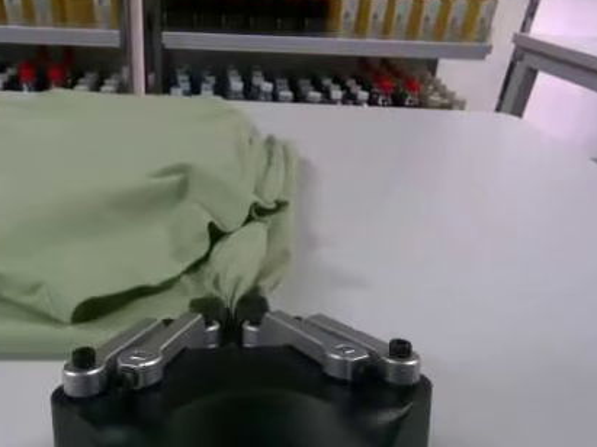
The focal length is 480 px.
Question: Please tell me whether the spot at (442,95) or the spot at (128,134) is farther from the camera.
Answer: In this photo, of the spot at (442,95) and the spot at (128,134), the more distant one is the spot at (442,95).

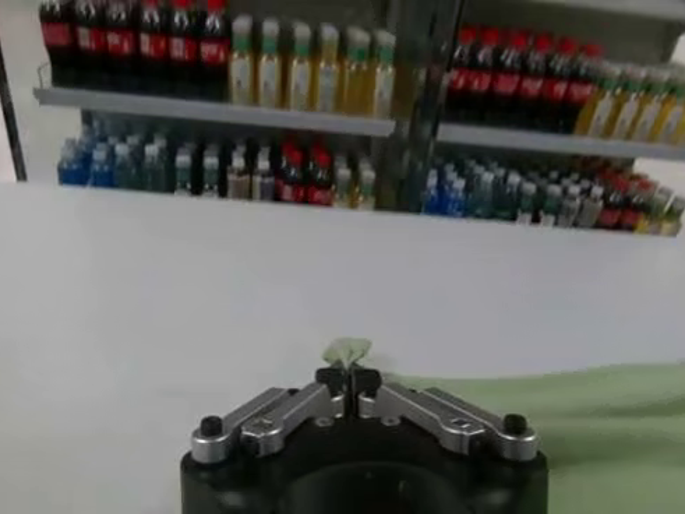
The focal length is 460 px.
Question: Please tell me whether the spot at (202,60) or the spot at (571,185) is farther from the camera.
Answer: In this photo, of the spot at (202,60) and the spot at (571,185), the more distant one is the spot at (571,185).

